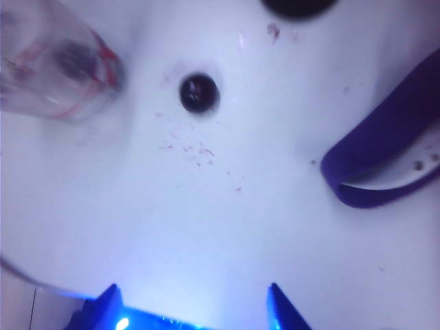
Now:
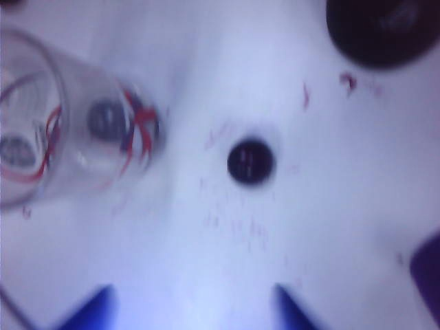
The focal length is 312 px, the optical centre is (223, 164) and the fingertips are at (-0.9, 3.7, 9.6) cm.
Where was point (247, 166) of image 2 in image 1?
[196, 94]
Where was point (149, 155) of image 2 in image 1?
[111, 91]
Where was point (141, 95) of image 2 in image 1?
[105, 41]
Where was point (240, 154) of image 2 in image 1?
[190, 84]
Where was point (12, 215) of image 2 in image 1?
out of view
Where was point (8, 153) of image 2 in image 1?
out of view
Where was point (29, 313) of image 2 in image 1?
out of view
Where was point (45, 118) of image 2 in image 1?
[17, 54]
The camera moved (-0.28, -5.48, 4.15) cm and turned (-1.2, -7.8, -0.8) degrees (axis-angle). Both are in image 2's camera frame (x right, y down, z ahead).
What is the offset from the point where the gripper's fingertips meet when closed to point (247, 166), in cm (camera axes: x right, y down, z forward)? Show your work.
In image 1: (196, 94)
Lens distortion: small
Corrected for the turn = (196, 94) rotated by (1.2, 7.8, 0.8) degrees = (240, 87)
Disparity in y = 87 - 166 = -79 px
Pixels from centre = 87 - 164 = -77 px
Depth = (focal length × move down - pixels from centre × move ahead) / disparity = (312 × (-5.48) - (-77) × 4.15) / (-79) = (-1709.76 - (-319.55)) / (-79) = -1390.21 / (-79) = 17.6 cm
Right of the camera = (x - centre x) × depth / focal length = (247 - 223) × 17.6 / 312 = 1.4 cm
Down from the camera = (y - centre y) × depth / focal length = (166 - 164) × 17.6 / 312 = 0.1 cm
Offset = (right, down, depth) - fingertips = (1.4, 0.1, 17.6) - (-0.9, 3.7, 9.6) = (2.3, -3.6, 8.0) cm
Would closing now pinch that exact spot? no
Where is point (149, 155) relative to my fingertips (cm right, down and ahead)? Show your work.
In image 1: (111, 91)
Lens distortion: small
Corrected for the turn = (111, 91) rotated by (1.2, 7.8, 0.8) degrees = (158, 86)
Disparity in y = 86 - 155 = -69 px
Pixels from centre = 86 - 164 = -78 px
Depth = (focal length × move down - pixels from centre × move ahead) / disparity = (312 × (-5.48) - (-78) × 4.15) / (-69) = (-1709.76 - (-323.7)) / (-69) = -1386.06 / (-69) = 20.1 cm
Right of the camera = (x - centre x) × depth / focal length = (149 - 223) × 20.1 / 312 = -4.8 cm
Down from the camera = (y - centre y) × depth / focal length = (155 - 164) × 20.1 / 312 = -0.6 cm
Offset = (right, down, depth) - fingertips = (-4.8, -0.6, 20.1) - (-0.9, 3.7, 9.6) = (-3.9, -4.3, 10.5) cm
Would closing now pinch that exact spot? no
